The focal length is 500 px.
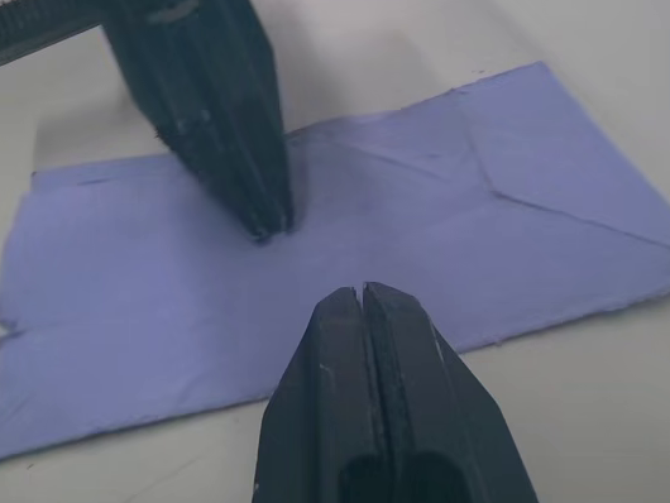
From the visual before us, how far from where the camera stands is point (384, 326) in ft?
0.24

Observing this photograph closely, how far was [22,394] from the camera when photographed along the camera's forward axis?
0.10 metres

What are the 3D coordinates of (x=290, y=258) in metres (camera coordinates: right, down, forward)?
(-0.010, 0.002, 0.113)

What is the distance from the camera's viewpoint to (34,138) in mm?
148

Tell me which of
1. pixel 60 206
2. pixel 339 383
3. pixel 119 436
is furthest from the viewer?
pixel 60 206

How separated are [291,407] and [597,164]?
3.72 inches

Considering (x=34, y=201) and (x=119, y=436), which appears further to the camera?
(x=34, y=201)

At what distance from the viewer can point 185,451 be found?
0.09 m

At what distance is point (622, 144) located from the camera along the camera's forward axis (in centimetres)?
12.1

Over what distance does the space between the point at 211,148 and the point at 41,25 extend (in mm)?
64

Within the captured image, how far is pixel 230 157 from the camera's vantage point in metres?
0.10

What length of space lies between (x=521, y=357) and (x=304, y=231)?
0.05 meters

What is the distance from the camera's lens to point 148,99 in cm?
11.1

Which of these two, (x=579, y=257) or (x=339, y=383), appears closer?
(x=339, y=383)

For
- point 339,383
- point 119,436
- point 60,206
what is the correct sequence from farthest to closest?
point 60,206 > point 119,436 > point 339,383

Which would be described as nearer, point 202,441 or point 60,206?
point 202,441

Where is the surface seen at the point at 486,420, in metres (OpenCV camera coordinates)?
(0.020, 0.022, 0.065)

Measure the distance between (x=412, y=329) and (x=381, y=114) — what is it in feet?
0.27

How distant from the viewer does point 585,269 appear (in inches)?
4.00

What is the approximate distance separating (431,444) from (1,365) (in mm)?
91

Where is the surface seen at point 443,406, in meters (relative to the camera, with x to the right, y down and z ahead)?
(0.014, 0.020, 0.063)

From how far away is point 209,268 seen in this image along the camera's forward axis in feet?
0.37

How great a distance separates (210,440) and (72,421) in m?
0.03
